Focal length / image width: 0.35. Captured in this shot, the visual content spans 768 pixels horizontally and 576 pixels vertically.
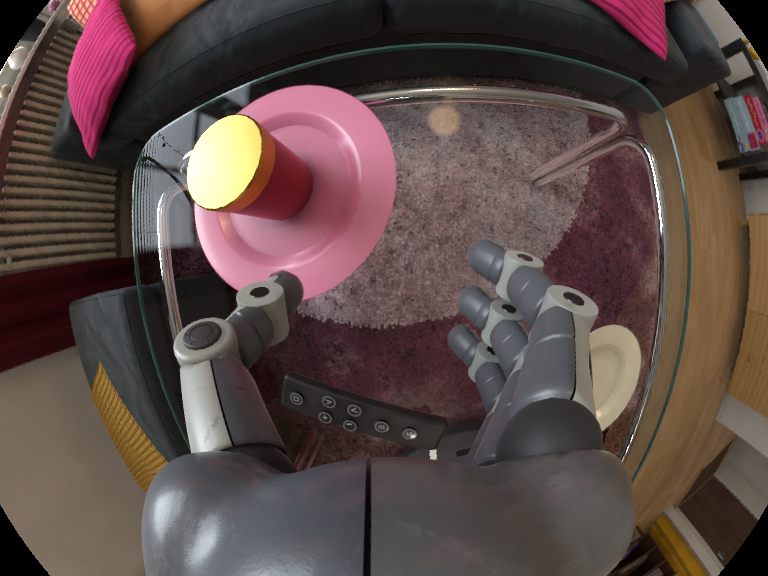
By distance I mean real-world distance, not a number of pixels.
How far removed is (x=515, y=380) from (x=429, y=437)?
228mm

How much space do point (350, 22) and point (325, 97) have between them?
289mm

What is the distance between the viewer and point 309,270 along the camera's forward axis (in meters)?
0.261

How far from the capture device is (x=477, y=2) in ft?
0.822

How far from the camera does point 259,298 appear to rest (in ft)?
0.397

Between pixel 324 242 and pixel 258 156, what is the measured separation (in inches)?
4.73

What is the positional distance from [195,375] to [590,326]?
141 mm

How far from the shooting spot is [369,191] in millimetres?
244

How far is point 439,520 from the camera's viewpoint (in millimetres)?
21

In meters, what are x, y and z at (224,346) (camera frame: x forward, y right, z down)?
(0.087, -0.061, 0.022)

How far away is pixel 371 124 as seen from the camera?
23.2 centimetres

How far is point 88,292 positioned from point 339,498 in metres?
1.197

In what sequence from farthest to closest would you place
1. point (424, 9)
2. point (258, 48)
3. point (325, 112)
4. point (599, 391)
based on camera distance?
1. point (258, 48)
2. point (424, 9)
3. point (599, 391)
4. point (325, 112)

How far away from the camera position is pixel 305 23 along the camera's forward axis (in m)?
0.289

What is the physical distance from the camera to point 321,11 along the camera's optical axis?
0.889 ft

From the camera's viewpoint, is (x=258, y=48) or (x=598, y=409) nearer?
(x=598, y=409)

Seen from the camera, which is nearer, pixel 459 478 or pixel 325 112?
pixel 459 478

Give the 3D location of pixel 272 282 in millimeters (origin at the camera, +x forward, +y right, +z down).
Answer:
(136, -61, -3)

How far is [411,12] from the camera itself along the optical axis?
0.291m

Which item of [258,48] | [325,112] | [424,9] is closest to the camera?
[325,112]

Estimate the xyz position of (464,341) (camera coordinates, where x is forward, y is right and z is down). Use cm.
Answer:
(16.1, 5.1, 3.4)

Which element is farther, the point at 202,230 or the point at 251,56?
the point at 251,56

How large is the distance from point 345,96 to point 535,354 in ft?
0.946
